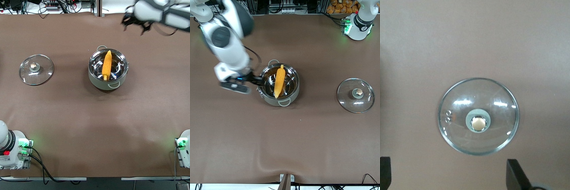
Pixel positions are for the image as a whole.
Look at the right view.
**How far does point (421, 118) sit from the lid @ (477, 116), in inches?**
6.9 inches

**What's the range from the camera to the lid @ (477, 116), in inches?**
21.7 inches

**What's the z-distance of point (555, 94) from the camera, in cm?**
59.5 centimetres

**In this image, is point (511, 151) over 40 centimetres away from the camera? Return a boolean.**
true

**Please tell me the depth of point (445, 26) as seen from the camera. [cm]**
54.8 centimetres

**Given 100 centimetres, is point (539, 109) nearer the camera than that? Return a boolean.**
true

